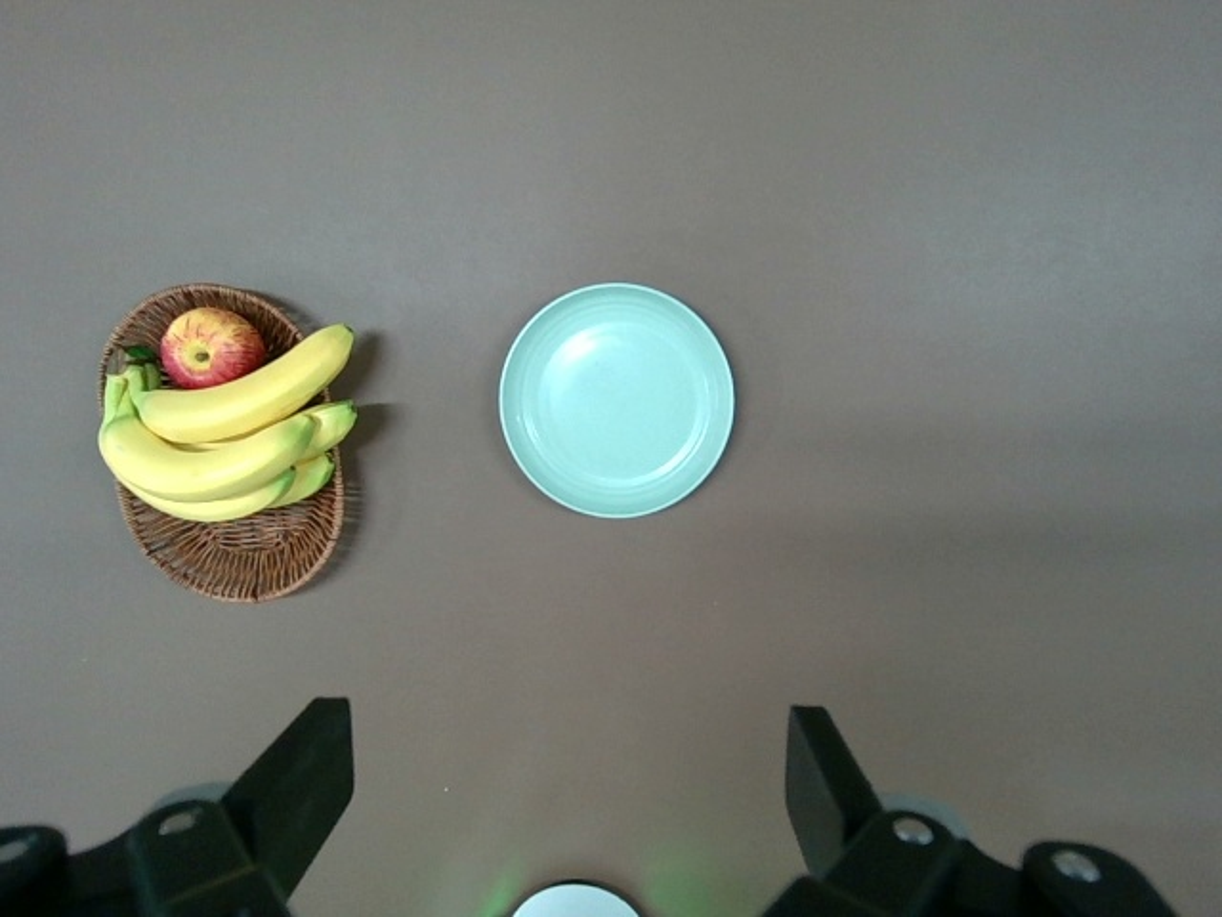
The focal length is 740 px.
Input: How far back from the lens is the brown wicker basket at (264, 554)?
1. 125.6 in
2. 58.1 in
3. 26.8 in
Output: 3
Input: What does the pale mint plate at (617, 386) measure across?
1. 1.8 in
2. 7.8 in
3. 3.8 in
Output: 2
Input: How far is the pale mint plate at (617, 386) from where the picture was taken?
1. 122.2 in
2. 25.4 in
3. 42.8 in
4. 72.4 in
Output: 2
